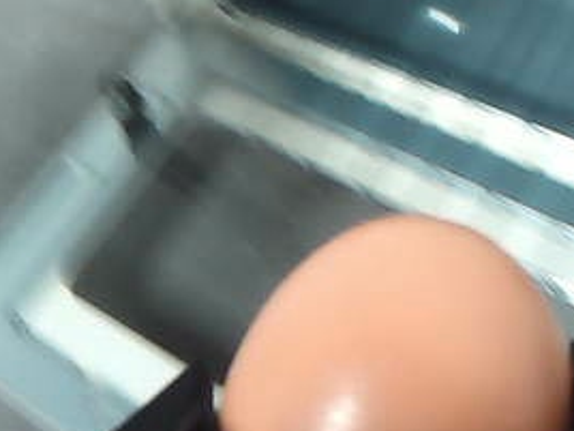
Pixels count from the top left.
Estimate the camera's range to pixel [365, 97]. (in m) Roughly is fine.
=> Pixel [365, 97] appears at a camera distance of 0.38 m.
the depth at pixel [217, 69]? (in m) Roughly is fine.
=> The range from the camera to pixel [217, 69] is 0.47 m.
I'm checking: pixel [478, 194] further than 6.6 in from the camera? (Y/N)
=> Y
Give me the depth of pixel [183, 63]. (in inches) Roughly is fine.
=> The depth of pixel [183, 63] is 19 in.
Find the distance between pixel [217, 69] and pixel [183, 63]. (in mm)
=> The vector from pixel [217, 69] to pixel [183, 63] has a length of 20 mm.
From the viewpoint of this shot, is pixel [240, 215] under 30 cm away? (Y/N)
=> N
